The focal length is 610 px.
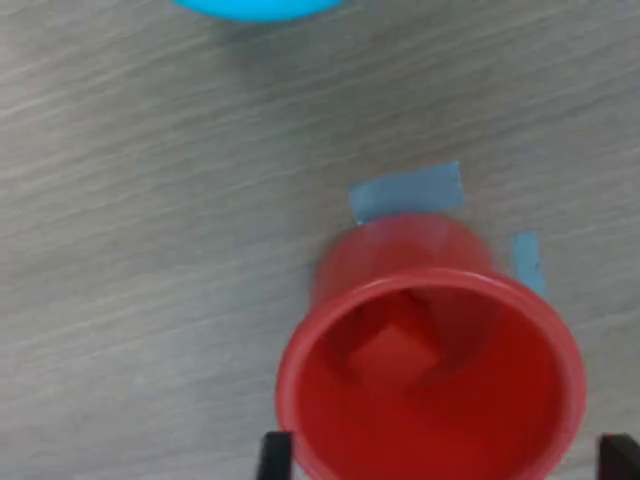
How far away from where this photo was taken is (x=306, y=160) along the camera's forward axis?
23.7 cm

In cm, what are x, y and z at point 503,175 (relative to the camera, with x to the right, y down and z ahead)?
(7.1, -2.6, 23.7)

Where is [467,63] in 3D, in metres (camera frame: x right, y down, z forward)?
(0.053, -0.064, 0.221)

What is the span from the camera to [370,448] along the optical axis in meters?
0.228

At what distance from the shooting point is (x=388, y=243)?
212 millimetres

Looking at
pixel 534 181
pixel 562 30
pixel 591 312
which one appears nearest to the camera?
pixel 562 30

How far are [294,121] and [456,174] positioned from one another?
0.066 metres

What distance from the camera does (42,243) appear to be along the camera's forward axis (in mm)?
254

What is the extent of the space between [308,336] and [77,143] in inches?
4.84

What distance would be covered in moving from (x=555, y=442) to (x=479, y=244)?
0.076m

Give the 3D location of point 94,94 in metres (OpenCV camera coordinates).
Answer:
(-0.083, -0.055, 0.229)

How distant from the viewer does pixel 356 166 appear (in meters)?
0.237

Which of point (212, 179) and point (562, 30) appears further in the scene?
point (212, 179)

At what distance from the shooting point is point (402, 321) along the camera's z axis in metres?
0.236

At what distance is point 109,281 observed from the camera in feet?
0.851

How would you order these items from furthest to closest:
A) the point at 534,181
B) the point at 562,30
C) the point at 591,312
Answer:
the point at 591,312
the point at 534,181
the point at 562,30

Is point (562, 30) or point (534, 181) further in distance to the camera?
point (534, 181)

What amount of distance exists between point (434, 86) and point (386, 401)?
0.127m

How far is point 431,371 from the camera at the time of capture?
0.259 metres

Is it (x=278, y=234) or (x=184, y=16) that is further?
(x=278, y=234)

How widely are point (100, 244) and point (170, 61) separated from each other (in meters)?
0.081

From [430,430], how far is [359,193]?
0.096m

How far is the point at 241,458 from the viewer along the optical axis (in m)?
0.294
